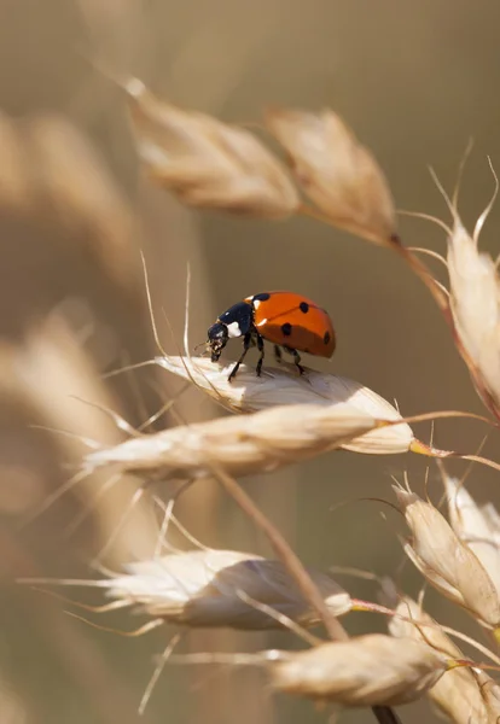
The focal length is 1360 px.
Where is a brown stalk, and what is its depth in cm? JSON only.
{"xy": [294, 572], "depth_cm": 7.9}
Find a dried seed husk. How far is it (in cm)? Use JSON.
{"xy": [217, 590], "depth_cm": 8.9}
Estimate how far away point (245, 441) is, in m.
0.081
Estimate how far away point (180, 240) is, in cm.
13.4
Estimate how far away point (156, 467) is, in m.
0.081
